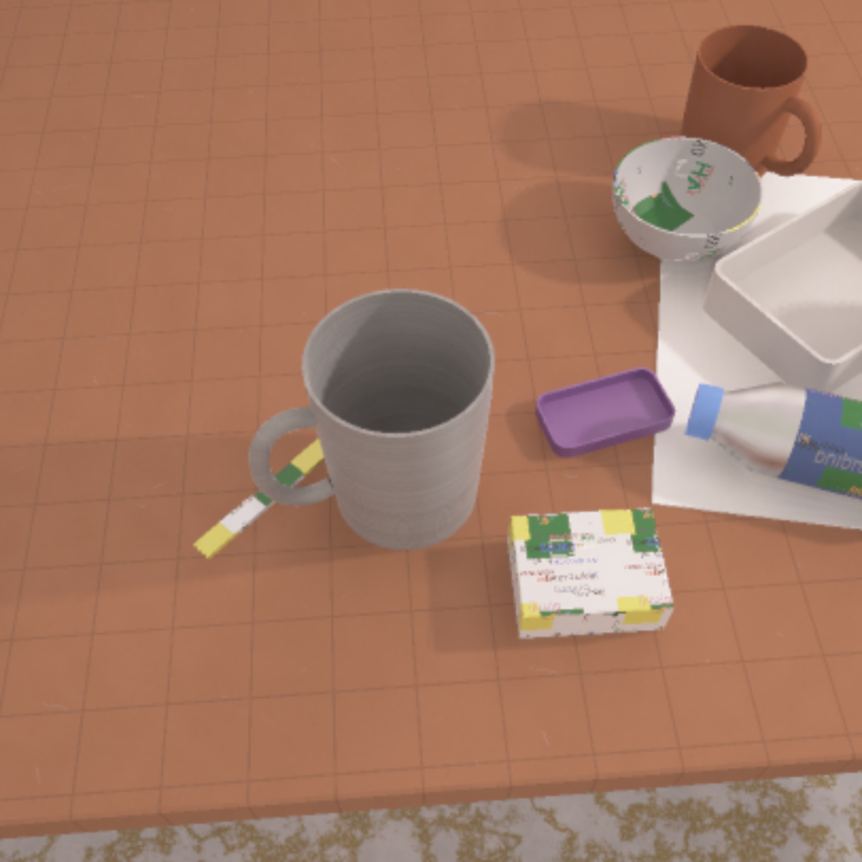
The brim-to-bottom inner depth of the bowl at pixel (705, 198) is 4 centimetres.
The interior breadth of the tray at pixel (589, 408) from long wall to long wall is 4 centimetres.
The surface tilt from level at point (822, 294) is 0°.
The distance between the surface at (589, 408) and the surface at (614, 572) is 12 centimetres.
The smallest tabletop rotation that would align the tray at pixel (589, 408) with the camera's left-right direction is 18°.
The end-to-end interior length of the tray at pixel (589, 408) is 7 centimetres.
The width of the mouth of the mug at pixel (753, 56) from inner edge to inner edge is 7 centimetres.
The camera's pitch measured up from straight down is 37°.
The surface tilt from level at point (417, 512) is 87°.
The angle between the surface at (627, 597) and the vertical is 89°.
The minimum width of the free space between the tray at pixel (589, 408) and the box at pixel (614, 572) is 5 centimetres.
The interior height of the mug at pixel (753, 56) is 7 centimetres.
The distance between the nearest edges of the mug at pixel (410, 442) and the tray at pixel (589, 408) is 5 centimetres.
